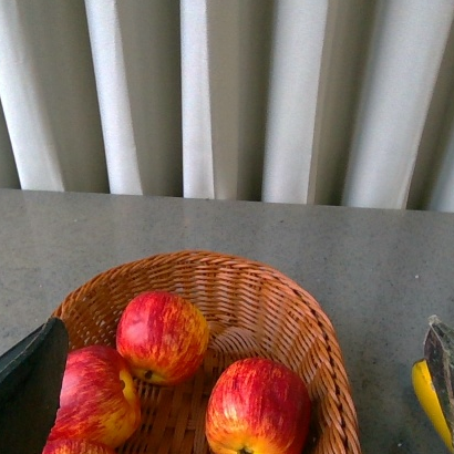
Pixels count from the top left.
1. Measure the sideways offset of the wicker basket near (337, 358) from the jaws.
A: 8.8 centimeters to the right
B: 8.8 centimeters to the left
A
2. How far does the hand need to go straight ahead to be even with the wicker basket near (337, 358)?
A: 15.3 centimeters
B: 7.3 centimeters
A
